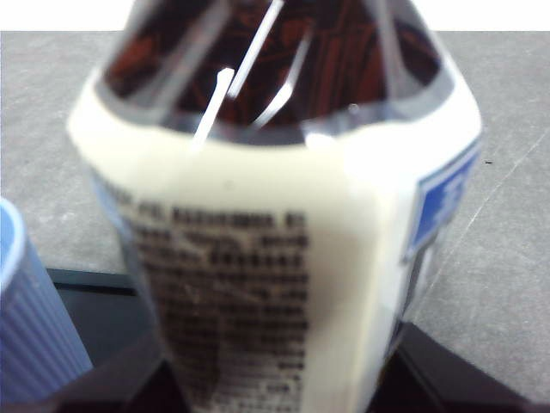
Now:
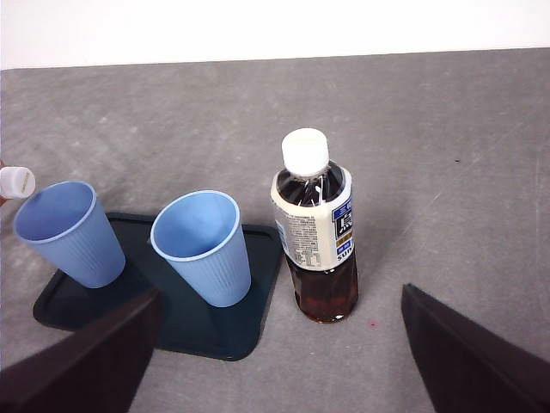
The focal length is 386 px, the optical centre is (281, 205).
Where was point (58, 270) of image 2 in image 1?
out of view
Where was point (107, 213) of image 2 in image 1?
out of view
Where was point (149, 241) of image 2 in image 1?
out of view
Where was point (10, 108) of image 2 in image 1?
out of view
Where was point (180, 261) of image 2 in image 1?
out of view
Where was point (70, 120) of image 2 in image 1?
out of view
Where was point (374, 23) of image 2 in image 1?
out of view
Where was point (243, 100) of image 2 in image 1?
hidden
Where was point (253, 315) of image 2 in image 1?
out of view
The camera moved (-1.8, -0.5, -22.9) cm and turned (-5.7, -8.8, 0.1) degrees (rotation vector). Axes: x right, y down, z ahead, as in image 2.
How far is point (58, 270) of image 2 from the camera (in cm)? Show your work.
Match in image 1: out of view, so can't triangulate
Depth ≈ 47.1 cm
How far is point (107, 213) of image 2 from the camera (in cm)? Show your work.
Match in image 1: out of view, so can't triangulate
Depth ≈ 52.5 cm
